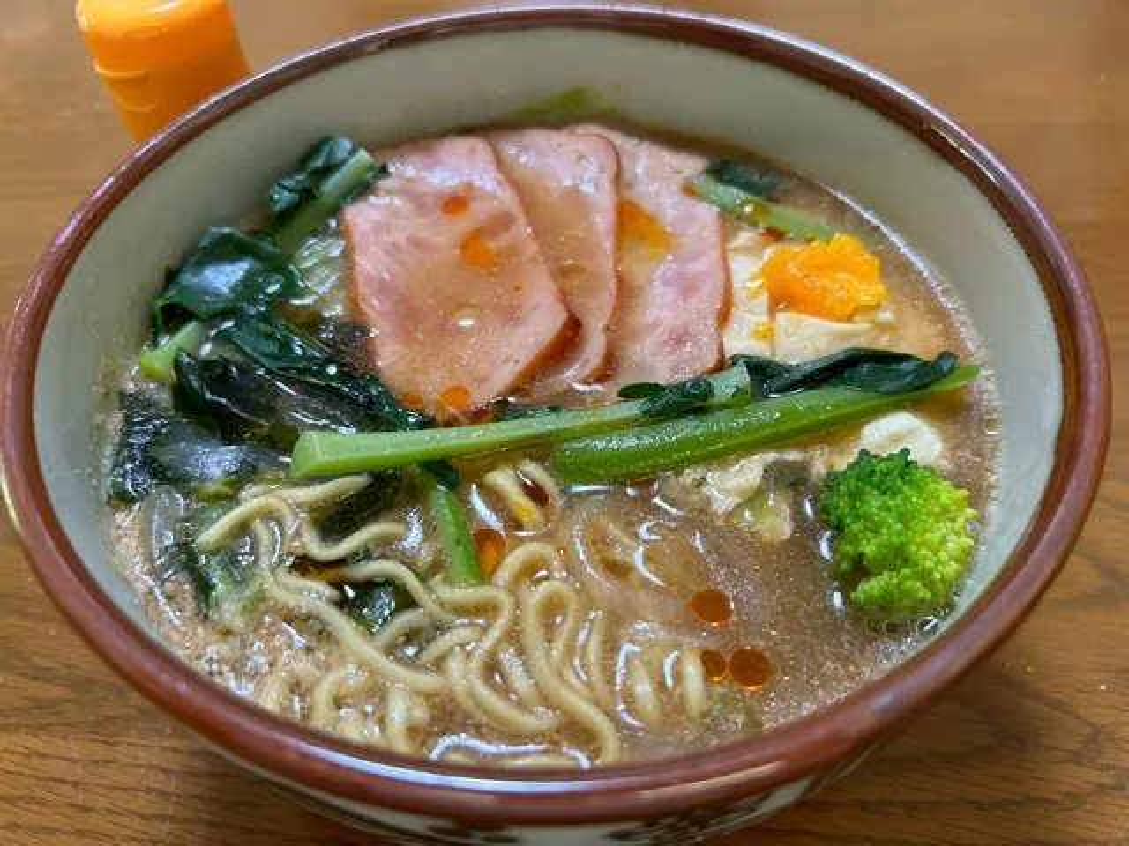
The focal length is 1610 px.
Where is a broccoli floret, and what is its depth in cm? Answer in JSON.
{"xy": [898, 533], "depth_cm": 25.8}
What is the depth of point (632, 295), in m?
0.308
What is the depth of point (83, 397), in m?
0.278
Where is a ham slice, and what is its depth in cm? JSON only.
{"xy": [452, 275], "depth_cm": 30.9}
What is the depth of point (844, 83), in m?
0.306
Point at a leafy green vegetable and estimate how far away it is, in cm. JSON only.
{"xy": [482, 434], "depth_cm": 27.7}
